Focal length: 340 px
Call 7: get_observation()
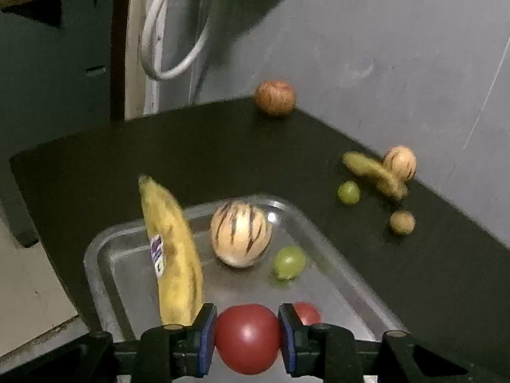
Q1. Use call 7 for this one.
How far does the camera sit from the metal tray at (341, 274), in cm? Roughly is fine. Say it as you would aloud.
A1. Twenty-nine centimetres

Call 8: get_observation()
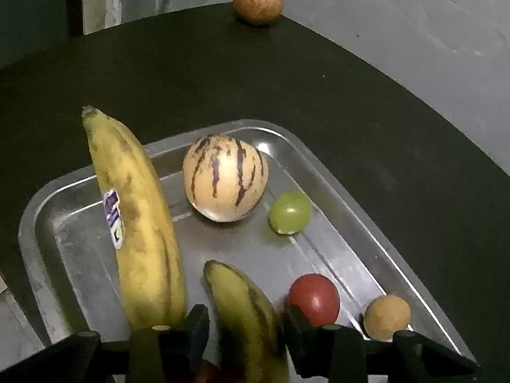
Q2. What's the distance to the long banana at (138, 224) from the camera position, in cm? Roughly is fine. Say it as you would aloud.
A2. Seventeen centimetres

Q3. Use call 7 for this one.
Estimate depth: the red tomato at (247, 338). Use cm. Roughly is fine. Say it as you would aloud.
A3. Thirteen centimetres

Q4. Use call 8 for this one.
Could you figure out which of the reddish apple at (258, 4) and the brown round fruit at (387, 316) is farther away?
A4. The reddish apple

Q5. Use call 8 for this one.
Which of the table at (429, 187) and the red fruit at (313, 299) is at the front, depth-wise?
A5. The red fruit

